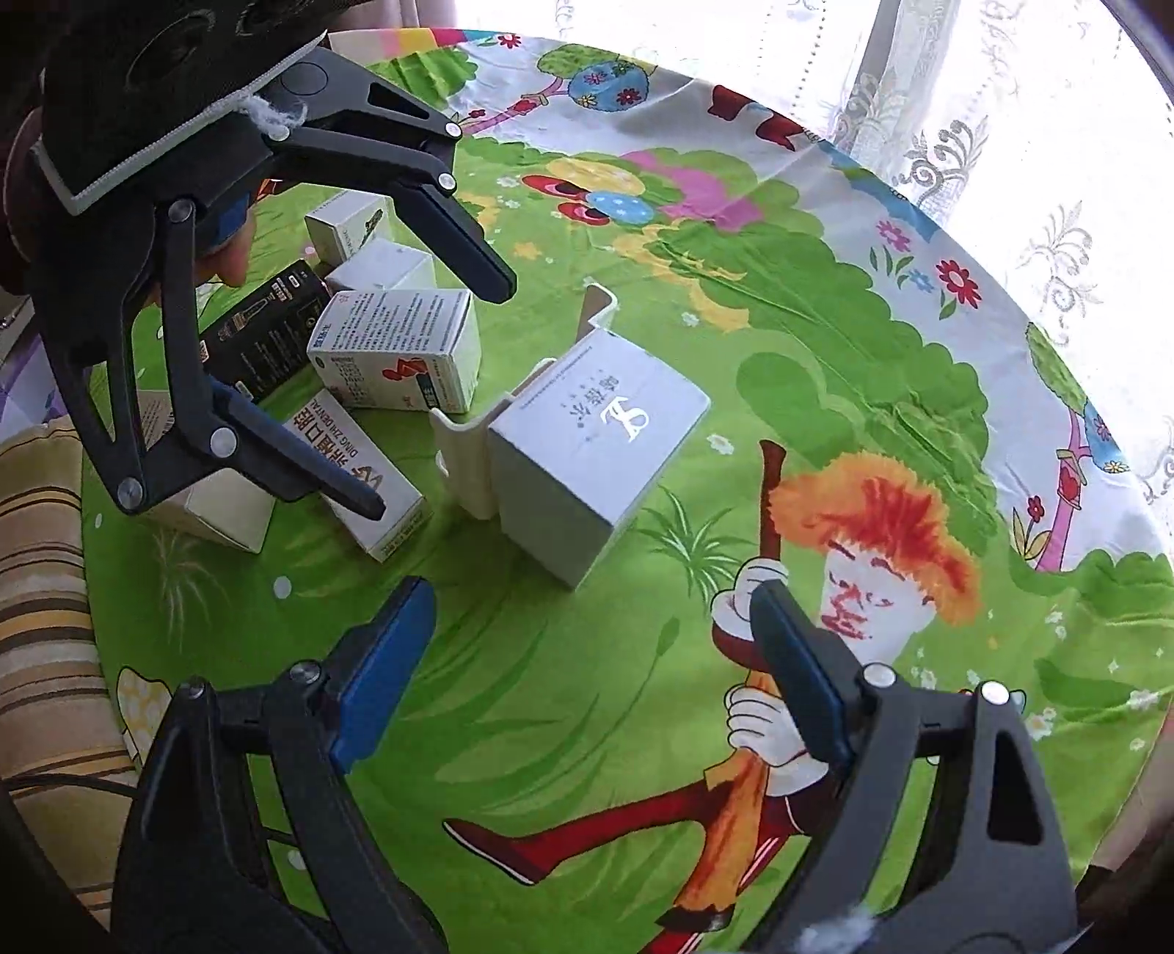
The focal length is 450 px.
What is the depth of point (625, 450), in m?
0.095
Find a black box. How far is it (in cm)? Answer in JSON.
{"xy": [254, 346], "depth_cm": 16.8}
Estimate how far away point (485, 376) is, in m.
0.206
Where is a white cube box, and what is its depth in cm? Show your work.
Location: (585, 442)
Edge pixels: (517, 398), (645, 495)
Size in the image = √((645 − 517)² + (495 − 398)²) = 161 px
True size ≈ 3.5 cm
Depth = focal length × true size / size in the image = 450 × 3.5 / 161 = 9.8 cm
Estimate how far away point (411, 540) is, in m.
0.165
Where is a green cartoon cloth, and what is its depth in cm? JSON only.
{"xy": [593, 770], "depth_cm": 13.0}
